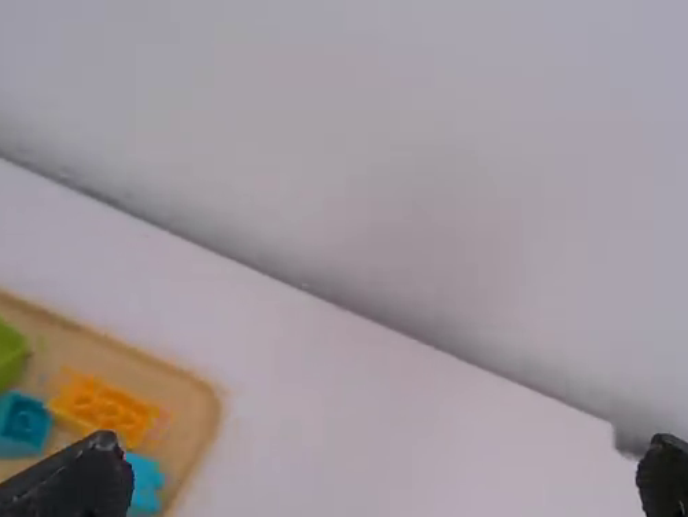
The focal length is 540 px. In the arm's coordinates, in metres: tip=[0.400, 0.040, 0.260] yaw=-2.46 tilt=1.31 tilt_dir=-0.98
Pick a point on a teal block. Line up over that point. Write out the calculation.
Teal block: pixel (13, 425)
Where the gripper would land: below the picture
Error right in the picture: about -0.158 m
Error up in the picture: about 0.136 m
Picture right, in the arm's axes = (cos(yaw), sin(yaw)) = (cos(-2.46), sin(-2.46)) = (-0.777, -0.630)
Picture up, in the arm's axes = (-sin(yaw), cos(yaw)) = (0.630, -0.777)
Move = error right * picture right + error up * picture up = -0.158 * (-0.777, -0.630) + 0.136 * (0.630, -0.777) = (0.208, -0.006) m
Goal = tip + move = (0.400, 0.040) + (0.208, -0.006) = (0.608, 0.034) m
Length of the move = sqrt(0.208^2 + (-0.006)^2) = 0.208 m
Lined up to begin with (within 0.02 m)? 0.208 >= 0.02, so no
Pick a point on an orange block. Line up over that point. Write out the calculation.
Orange block: pixel (105, 409)
Where the gripper would land: below the picture
Error right in the picture: about -0.111 m
Error up in the picture: about 0.157 m
Picture right, in the arm's axes = (cos(yaw), sin(yaw)) = (cos(-2.46), sin(-2.46)) = (-0.777, -0.630)
Picture up, in the arm's axes = (-sin(yaw), cos(yaw)) = (0.630, -0.777)
Move = error right * picture right + error up * picture up = -0.111 * (-0.777, -0.630) + 0.157 * (0.630, -0.777) = (0.185, -0.052) m
Goal = tip + move = (0.400, 0.040) + (0.185, -0.052) = (0.585, -0.012) m
Length of the move = sqrt(0.185^2 + (-0.052)^2) = 0.192 m
Lined up to begin with (within 0.02 m)? 0.192 >= 0.02, so no
